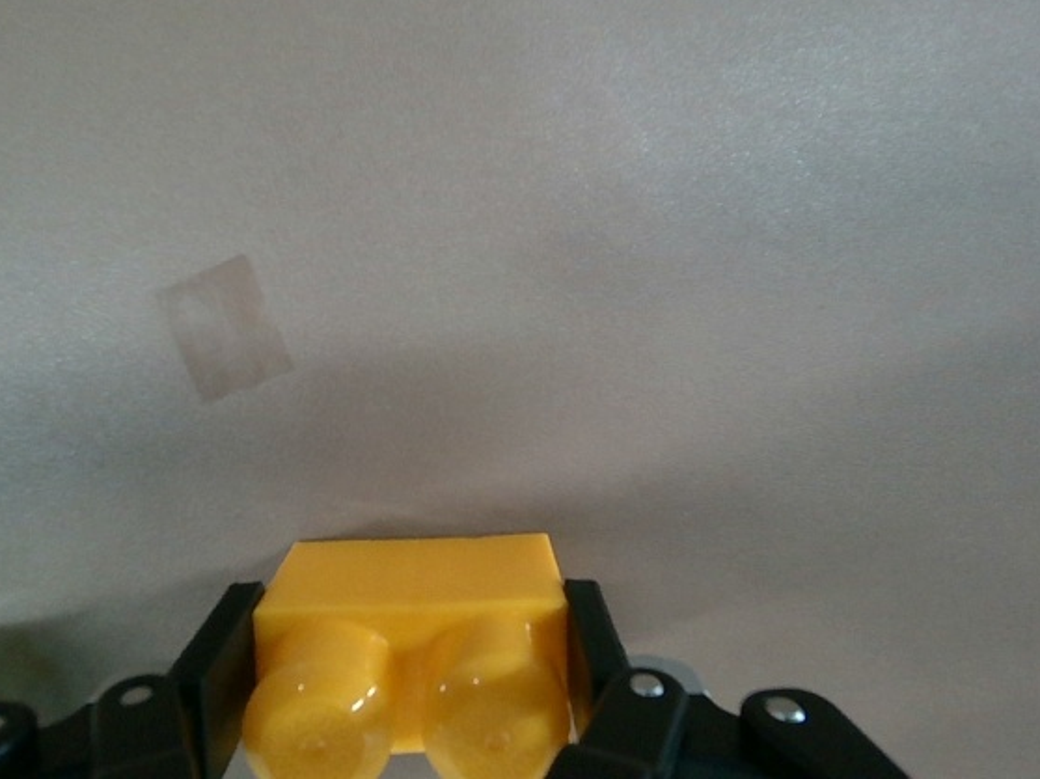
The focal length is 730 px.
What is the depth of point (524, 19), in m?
0.167
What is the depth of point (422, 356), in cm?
17.3
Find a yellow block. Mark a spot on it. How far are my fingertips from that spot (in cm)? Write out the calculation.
Where the fingertips would meet: pixel (415, 613), depth ≈ 16.4 cm
Yellow block: pixel (394, 643), depth ≈ 14.0 cm
Forward = object depth − fingertip depth = 14.0 − 16.4 = -2.4 cm
Right of the fingertips ≈ -0.3 cm
Down from the fingertips ≈ -0.3 cm
Distance = √(forward² + right² + down²) = √((-2.4)² + (-0.3)² + (-0.3)²) = 2.4 cm
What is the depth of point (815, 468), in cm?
17.7
